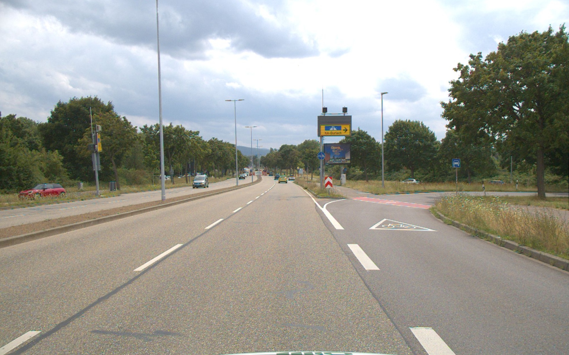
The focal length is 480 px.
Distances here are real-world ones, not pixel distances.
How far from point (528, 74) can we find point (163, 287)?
130ft

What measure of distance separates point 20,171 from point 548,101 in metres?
48.8

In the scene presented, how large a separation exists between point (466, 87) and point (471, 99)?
1.78 metres

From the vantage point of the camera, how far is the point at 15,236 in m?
10.5

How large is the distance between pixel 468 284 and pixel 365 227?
24.0 feet

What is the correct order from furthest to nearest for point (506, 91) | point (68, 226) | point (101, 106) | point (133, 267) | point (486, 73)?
point (101, 106), point (506, 91), point (486, 73), point (68, 226), point (133, 267)

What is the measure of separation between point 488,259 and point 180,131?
74702 millimetres

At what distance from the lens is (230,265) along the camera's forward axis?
26.4 ft

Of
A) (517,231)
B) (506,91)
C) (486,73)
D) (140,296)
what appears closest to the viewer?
(140,296)

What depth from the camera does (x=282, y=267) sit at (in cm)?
794

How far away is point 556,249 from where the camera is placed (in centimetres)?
915

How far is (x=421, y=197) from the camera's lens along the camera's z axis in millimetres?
37278

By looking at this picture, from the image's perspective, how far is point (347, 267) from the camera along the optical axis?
315 inches

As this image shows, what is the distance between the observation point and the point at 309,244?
10.6 m

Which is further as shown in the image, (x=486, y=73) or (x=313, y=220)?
(x=486, y=73)

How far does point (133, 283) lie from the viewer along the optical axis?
6.70 metres

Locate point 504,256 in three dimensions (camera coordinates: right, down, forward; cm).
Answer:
(419, 153, 932)

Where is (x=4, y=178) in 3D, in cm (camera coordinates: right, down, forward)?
(-2772, 36, 4652)

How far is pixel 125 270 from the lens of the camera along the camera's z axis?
301 inches

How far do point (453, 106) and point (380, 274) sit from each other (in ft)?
124

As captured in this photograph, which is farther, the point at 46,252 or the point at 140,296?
the point at 46,252

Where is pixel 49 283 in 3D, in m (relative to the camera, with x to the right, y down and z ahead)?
(-3.31, 1.43, 6.60)

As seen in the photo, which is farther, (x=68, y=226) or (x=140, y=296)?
(x=68, y=226)
